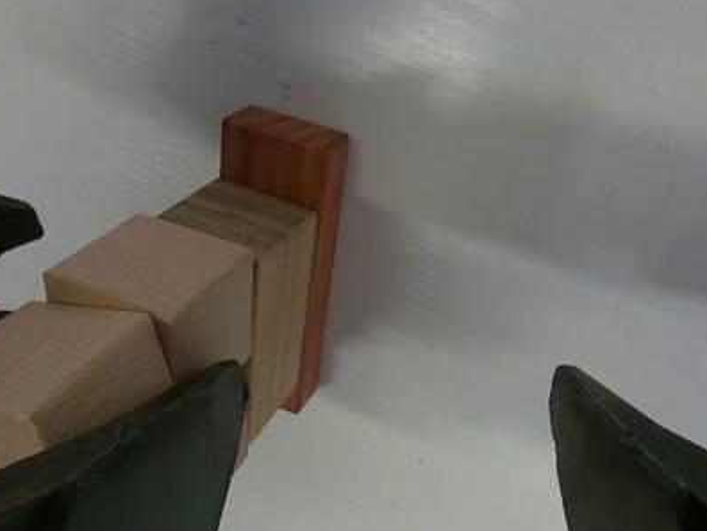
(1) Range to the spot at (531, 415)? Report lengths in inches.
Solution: Estimated at 7.9 in.
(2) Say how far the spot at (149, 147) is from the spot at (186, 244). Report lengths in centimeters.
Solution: Close to 7.2 cm.
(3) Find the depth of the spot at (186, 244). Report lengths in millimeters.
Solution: Maybe 152 mm.
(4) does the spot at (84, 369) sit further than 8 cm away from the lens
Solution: yes
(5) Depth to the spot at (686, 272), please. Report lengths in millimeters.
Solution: About 162 mm.
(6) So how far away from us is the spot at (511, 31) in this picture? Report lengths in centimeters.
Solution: 15.5 cm from the camera.
